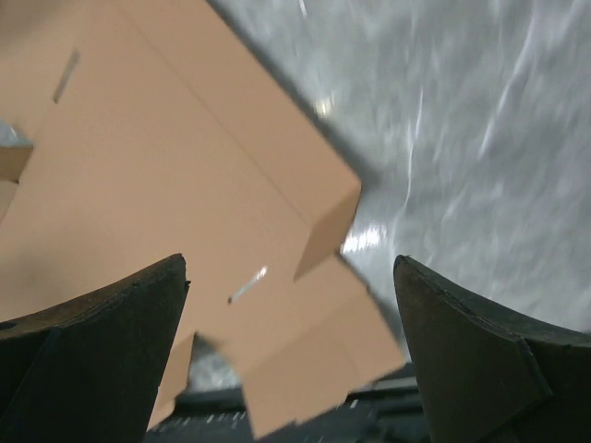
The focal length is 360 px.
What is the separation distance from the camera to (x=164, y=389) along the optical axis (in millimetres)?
374

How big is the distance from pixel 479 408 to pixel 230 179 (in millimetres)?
259

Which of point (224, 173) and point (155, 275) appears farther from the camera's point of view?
point (224, 173)

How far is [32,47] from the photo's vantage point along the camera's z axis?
0.34 meters

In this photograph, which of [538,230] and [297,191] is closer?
[538,230]

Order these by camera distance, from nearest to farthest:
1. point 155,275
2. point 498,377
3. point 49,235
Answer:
point 498,377
point 155,275
point 49,235

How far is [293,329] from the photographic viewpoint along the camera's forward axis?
1.078 ft

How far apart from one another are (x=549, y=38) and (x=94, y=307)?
257 mm

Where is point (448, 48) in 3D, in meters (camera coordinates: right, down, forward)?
(0.091, -0.106, 0.223)

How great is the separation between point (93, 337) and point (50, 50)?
0.36 m

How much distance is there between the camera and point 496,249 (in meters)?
0.25

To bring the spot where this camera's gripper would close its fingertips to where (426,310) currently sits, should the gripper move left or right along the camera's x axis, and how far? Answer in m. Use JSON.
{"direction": "right", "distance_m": 0.044}

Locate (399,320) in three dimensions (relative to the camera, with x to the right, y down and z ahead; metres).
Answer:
(0.077, 0.081, 0.289)

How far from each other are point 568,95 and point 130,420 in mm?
264

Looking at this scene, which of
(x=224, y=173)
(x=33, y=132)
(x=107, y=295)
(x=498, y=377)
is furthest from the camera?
(x=33, y=132)

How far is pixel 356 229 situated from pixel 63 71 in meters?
0.31

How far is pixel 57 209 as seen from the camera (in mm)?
395

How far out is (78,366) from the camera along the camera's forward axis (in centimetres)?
7.9

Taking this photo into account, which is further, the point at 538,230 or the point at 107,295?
the point at 538,230

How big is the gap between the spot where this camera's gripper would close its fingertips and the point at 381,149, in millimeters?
140

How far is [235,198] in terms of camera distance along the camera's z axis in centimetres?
30.9

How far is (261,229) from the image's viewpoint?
309 mm

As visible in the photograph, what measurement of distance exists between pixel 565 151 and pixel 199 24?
268 mm

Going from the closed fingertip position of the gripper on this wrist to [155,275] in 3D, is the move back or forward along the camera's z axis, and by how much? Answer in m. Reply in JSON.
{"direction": "back", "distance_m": 0.029}

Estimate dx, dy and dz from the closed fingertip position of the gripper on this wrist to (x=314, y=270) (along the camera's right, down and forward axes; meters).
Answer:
(0.015, 0.024, 0.153)

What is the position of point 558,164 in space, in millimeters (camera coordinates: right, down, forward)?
(157, -34, 221)

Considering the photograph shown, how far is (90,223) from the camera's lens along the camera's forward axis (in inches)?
15.07
